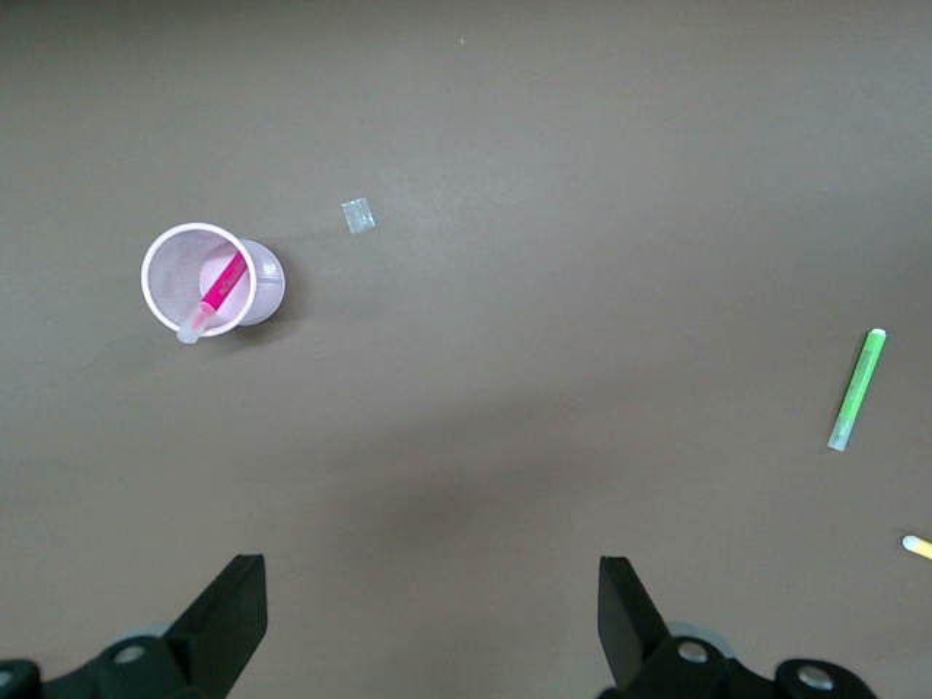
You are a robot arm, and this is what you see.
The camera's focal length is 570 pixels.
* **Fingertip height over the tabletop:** 0.398 metres
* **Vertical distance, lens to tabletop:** 0.554 metres
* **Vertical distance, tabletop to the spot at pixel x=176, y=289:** 0.053 metres
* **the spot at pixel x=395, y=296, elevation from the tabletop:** 0.000 metres
